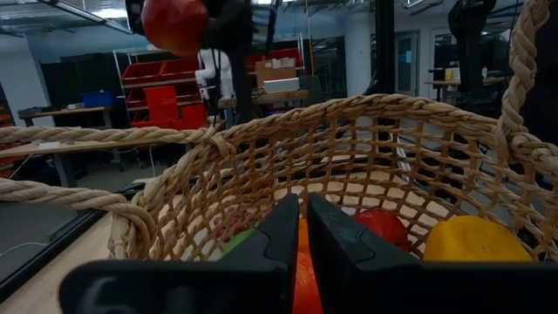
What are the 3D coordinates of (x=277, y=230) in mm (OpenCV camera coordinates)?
(-1, 19, 73)

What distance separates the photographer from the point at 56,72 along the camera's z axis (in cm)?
426.6

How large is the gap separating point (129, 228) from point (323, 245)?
85mm

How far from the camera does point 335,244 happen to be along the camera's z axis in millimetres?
72

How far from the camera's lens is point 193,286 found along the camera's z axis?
33mm

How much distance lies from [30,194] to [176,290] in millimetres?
109

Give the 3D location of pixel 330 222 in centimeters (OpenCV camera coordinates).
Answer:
(1.4, 1.8, 8.0)

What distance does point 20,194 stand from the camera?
0.343 ft

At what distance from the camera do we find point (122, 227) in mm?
118

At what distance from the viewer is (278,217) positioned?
8.2cm

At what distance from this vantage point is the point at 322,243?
3.28 inches

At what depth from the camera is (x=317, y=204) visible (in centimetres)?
9.4

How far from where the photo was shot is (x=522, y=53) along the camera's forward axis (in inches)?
5.55

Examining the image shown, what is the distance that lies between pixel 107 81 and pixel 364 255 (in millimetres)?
5107

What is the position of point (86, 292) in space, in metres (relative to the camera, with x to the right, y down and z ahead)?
(-0.024, 0.016, 0.034)
